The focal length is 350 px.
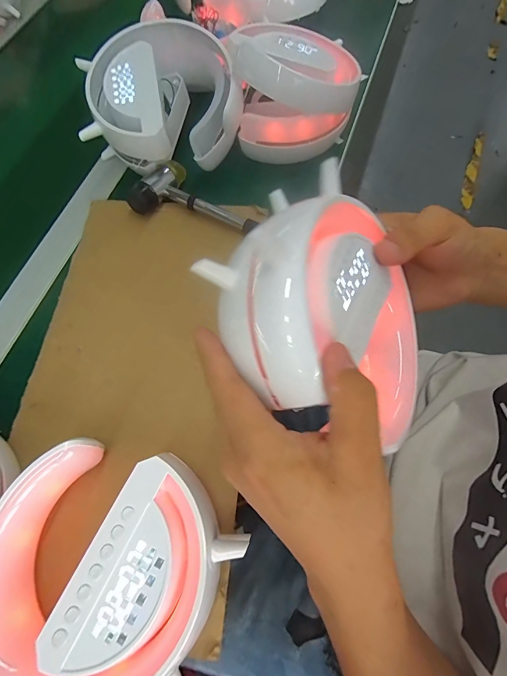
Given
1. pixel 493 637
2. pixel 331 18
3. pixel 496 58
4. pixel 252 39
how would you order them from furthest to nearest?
pixel 496 58 → pixel 331 18 → pixel 252 39 → pixel 493 637

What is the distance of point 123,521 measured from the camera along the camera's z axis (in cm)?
22.3

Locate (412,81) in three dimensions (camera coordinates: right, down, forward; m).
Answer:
(0.696, -1.117, 1.538)

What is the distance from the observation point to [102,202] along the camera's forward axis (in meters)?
0.404

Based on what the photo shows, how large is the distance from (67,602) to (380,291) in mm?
264

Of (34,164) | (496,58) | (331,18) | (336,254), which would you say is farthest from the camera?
(496,58)

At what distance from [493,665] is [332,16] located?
74.6 centimetres

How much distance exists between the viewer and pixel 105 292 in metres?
0.351

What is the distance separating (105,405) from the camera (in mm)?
312

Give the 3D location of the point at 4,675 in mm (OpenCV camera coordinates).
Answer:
(-139, 188, 195)

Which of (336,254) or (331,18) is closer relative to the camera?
(336,254)

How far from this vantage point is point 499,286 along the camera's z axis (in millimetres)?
281

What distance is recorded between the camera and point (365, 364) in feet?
0.916

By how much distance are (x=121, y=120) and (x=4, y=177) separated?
514 mm

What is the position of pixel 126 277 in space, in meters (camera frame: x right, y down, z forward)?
(-0.130, -0.061, 0.357)

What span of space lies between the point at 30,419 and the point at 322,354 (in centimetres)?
27.8

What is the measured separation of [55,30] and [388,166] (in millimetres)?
1175

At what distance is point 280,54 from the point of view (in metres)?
0.390

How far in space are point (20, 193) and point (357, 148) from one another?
118.1 cm

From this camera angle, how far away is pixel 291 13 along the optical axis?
0.511 metres

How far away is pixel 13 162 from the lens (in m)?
0.709

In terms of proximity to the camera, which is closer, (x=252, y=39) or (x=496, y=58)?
(x=252, y=39)

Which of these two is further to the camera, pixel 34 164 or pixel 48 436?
pixel 34 164
